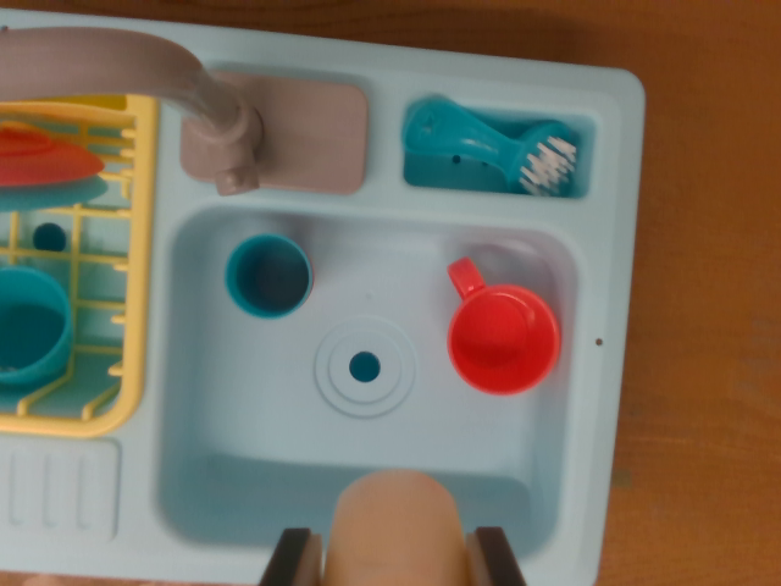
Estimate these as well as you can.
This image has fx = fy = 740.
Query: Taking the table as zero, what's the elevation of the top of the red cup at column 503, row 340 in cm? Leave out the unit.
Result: 8.4
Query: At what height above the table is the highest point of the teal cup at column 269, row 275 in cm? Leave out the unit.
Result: 9.8
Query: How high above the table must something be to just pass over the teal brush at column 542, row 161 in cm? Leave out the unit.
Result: 10.5
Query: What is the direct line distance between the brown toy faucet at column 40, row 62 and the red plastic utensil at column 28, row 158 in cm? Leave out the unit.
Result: 14.8
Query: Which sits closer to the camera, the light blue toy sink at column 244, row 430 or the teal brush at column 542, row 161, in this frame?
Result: teal brush
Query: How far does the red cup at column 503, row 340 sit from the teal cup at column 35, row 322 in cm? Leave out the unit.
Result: 26.0
